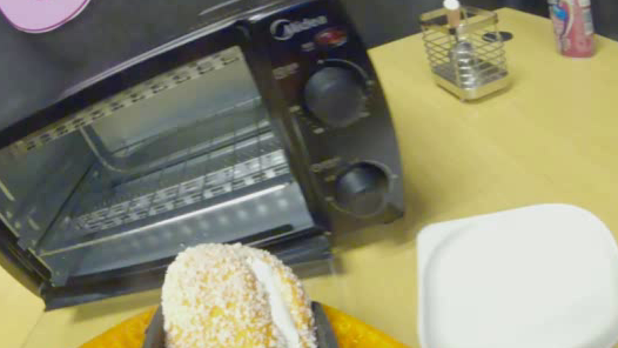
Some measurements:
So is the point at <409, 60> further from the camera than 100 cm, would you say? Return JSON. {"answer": false}
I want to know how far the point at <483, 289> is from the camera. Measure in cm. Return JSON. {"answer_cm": 22.2}
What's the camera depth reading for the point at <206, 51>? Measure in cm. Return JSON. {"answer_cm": 20.0}
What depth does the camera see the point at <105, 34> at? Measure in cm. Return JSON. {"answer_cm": 61.4}
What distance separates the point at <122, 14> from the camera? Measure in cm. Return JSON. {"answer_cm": 59.5}
